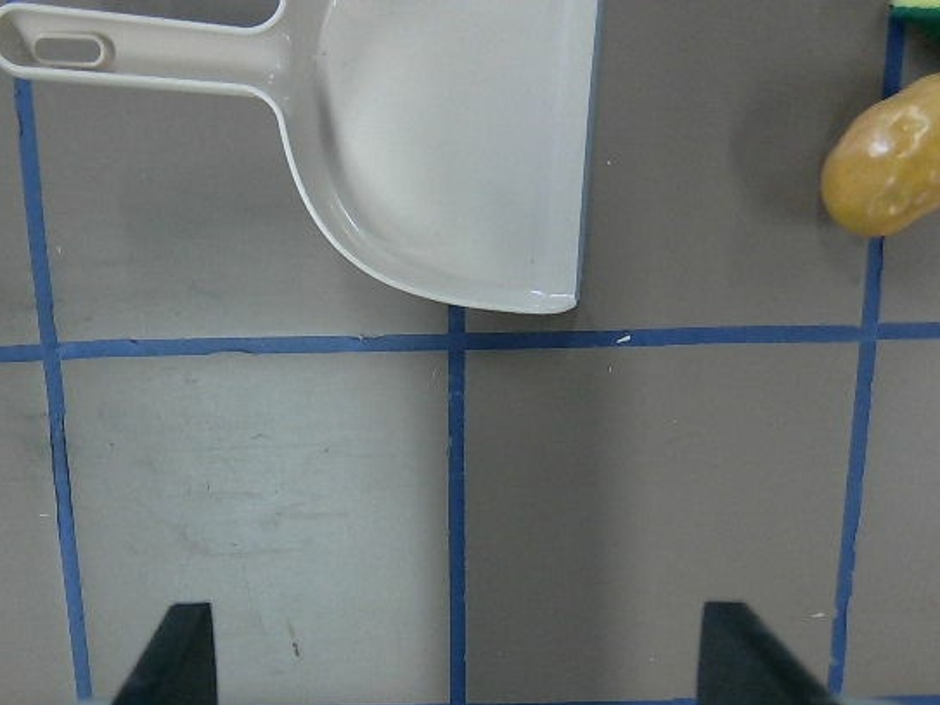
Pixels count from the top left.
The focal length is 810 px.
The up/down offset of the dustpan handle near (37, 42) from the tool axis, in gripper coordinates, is 161mm up.
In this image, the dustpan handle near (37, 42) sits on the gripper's left.
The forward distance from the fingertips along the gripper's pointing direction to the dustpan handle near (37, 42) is 242mm.
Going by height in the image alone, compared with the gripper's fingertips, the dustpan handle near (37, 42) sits higher.
